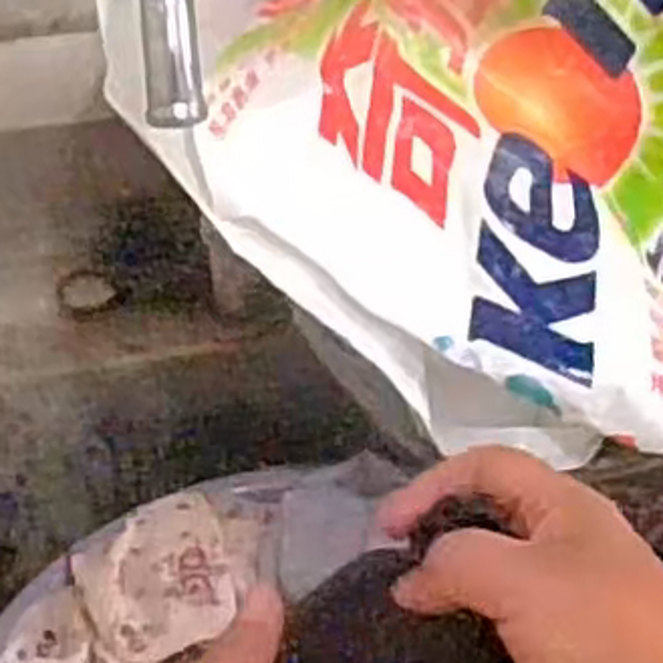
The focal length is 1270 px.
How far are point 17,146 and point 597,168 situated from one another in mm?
301

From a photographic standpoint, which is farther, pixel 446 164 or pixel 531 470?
pixel 446 164

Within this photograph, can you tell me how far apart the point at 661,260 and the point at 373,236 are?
0.538ft

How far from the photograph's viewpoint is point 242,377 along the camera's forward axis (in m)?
0.682

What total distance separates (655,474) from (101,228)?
311 mm

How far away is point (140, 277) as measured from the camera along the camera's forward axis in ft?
2.220

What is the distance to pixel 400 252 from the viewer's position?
0.556 metres

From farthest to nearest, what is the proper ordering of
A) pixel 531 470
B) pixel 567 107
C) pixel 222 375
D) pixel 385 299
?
pixel 222 375, pixel 567 107, pixel 385 299, pixel 531 470

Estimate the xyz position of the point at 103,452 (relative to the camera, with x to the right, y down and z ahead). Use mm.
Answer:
(-124, 66, 690)

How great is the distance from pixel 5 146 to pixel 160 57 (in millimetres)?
271

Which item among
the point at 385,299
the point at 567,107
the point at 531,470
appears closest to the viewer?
the point at 531,470

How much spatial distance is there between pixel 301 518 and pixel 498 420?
0.112 m

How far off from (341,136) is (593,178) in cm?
14.7

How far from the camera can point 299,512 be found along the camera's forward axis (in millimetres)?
629

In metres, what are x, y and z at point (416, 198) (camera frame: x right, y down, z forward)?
(0.038, -0.060, 0.566)

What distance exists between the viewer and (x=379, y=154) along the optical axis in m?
0.561

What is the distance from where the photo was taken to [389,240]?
21.85 inches

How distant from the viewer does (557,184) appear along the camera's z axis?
601 mm

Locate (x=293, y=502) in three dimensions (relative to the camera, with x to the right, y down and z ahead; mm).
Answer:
(-19, 85, 632)

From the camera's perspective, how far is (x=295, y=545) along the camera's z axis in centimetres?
61.9

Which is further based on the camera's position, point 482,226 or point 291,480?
point 291,480

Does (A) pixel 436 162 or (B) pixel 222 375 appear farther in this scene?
(B) pixel 222 375

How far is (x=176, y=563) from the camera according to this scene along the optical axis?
59.4 cm
